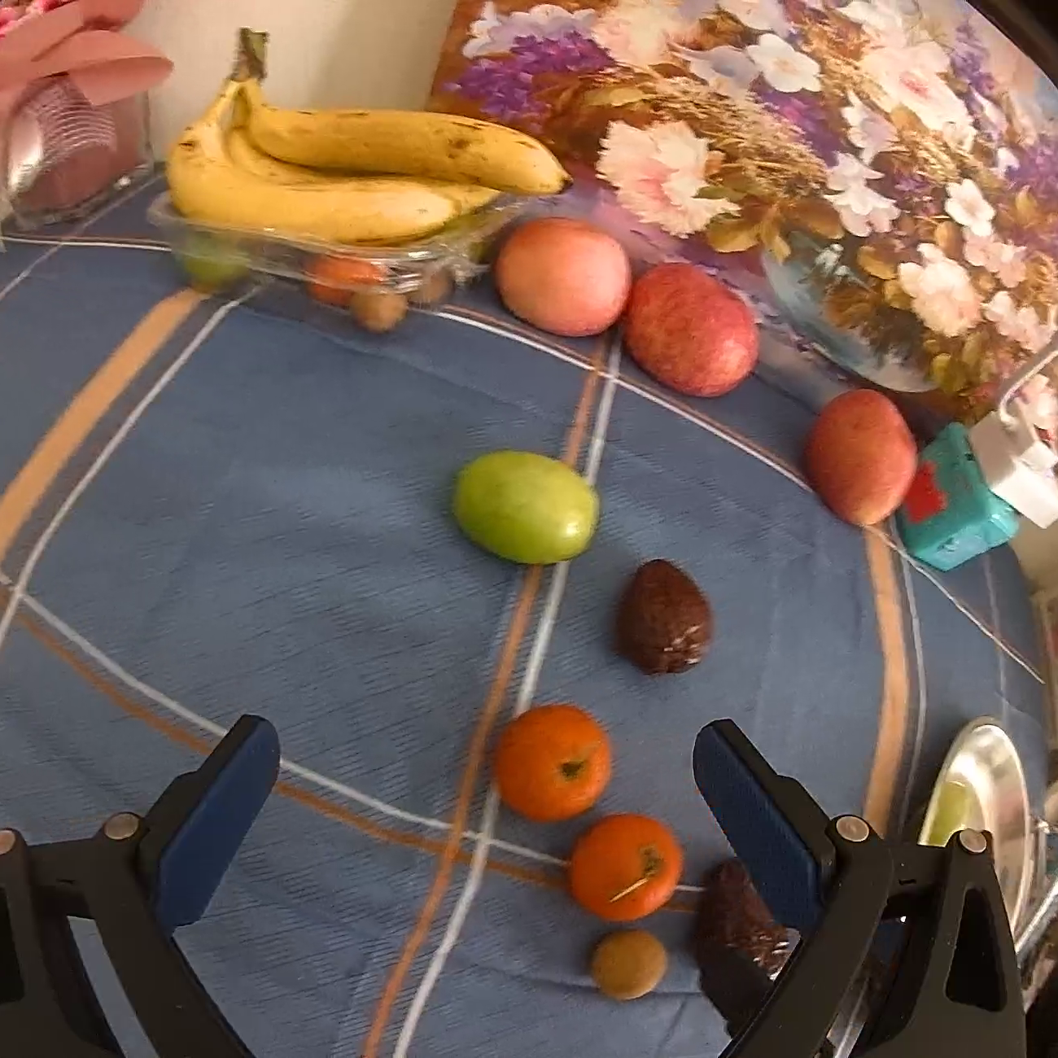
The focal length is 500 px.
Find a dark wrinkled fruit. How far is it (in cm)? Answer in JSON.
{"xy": [739, 929], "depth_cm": 12.1}
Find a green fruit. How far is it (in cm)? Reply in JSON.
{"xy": [525, 507], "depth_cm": 16.1}
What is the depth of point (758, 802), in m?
0.075
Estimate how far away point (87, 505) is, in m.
0.152
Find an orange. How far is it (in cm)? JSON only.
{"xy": [553, 762], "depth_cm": 13.2}
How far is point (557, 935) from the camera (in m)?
0.131
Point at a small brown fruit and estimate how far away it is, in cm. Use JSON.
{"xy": [629, 965], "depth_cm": 11.5}
